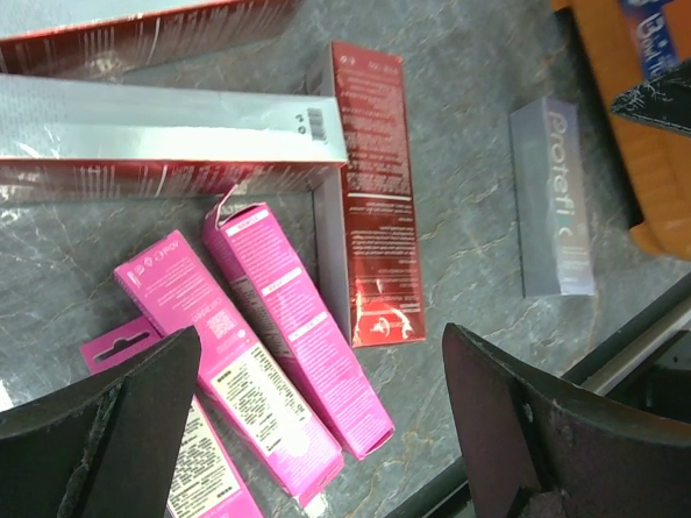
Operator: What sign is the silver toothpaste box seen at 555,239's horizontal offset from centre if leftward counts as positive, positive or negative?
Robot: negative
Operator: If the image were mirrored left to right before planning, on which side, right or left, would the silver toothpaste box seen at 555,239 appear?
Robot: left
